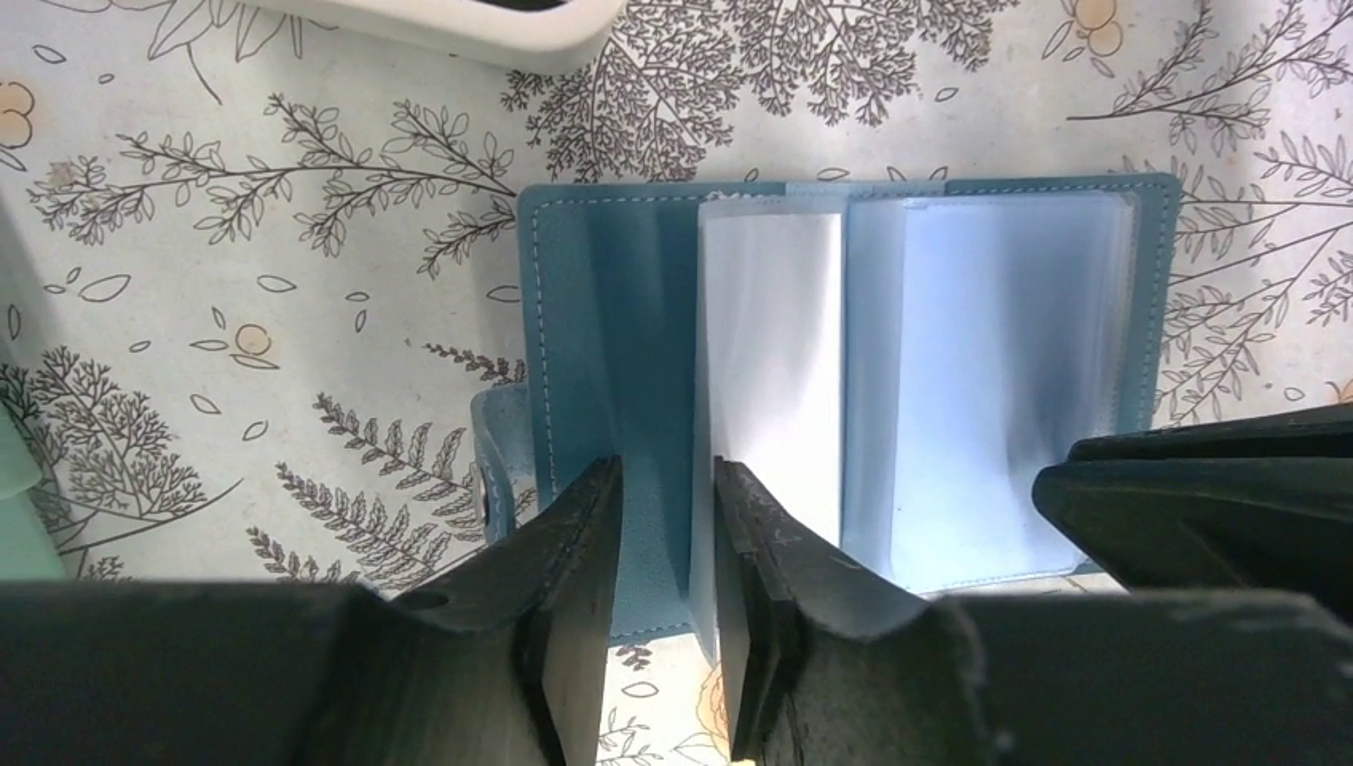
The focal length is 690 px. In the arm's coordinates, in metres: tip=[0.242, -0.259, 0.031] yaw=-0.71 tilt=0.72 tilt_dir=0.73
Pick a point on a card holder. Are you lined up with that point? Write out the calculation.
Card holder: pixel (608, 235)
Where the gripper would land if lowered vertically: (664, 462)
Gap right in the picture ≈ -0.013 m
Gap up in the picture ≈ 0.052 m
Picture right, in the arm's axes = (cos(yaw), sin(yaw)) = (cos(-0.71), sin(-0.71)) = (0.758, -0.652)
Picture up, in the arm's axes = (-sin(yaw), cos(yaw)) = (0.652, 0.758)
Move = gap right × picture right + gap up × picture up = -0.013 × (0.758, -0.652) + 0.052 × (0.652, 0.758) = (0.024, 0.048) m
Goal = tip + move = (0.242, -0.259) + (0.024, 0.048) = (0.266, -0.211) m
Distance to move = √(0.024² + 0.048²) = 0.054 m
Lined up (within 0.02 m)? 0.054 ≥ 0.02, so no
